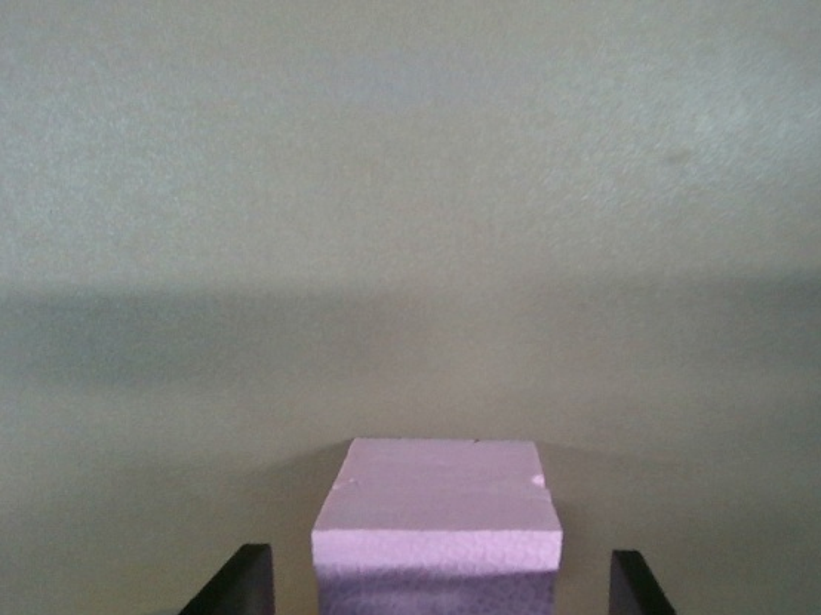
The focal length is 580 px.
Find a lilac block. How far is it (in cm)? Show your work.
Location: (436, 532)
Opposite edges: (317, 574), (554, 574)
Size in the image = 554 - 317 = 237 px
Real size: about 5.4 cm
Distance from the camera = focal length * real size / size in the image = 580 * 5.4 / 237 = 13.2 cm
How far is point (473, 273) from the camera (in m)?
0.178
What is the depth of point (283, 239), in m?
0.174
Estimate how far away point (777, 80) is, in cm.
17.0
